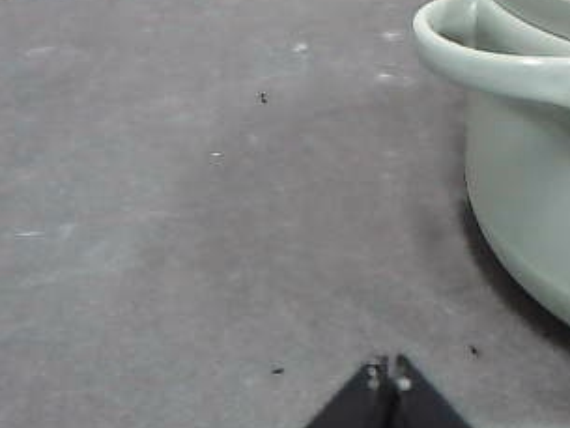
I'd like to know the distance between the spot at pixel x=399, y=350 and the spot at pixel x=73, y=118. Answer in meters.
0.291 m
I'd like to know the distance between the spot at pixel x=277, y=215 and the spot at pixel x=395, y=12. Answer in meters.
0.280 m
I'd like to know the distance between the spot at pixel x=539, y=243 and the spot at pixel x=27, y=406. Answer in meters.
0.188 m
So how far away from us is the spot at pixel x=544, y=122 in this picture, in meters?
0.251 m
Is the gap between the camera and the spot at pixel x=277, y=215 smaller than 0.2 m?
no
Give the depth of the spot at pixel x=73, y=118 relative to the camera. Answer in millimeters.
524 mm
